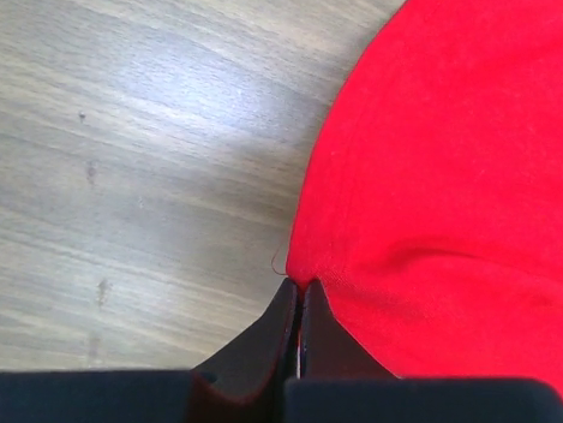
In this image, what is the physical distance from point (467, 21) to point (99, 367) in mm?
258

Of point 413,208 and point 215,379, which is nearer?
point 215,379

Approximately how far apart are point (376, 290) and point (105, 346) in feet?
0.465

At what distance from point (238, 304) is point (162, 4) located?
0.150 meters

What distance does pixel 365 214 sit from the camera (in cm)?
23.6

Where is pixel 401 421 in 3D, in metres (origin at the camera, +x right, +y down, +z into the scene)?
(0.008, 0.014, 0.030)

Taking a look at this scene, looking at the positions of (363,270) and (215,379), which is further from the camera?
(363,270)

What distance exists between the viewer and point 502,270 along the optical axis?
0.806ft

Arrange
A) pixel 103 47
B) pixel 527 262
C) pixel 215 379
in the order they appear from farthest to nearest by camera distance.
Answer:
pixel 527 262
pixel 103 47
pixel 215 379

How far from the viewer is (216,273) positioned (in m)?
0.245

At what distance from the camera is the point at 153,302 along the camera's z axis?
24.4cm

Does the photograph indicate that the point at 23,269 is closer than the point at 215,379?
No

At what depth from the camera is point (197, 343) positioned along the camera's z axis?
24.8 centimetres

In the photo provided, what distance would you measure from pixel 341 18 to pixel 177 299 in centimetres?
16.4

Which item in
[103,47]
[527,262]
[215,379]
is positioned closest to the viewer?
[215,379]

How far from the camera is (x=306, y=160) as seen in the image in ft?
0.792

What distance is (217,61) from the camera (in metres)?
0.232

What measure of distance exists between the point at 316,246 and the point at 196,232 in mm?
61

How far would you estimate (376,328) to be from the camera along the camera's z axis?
0.812 ft

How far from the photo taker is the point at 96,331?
0.243 m

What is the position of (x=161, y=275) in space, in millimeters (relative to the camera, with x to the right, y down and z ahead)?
(-60, 33, 242)

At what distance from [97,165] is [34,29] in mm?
65

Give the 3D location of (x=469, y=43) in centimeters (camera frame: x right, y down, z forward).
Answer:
(9.6, -8.5, 23.4)
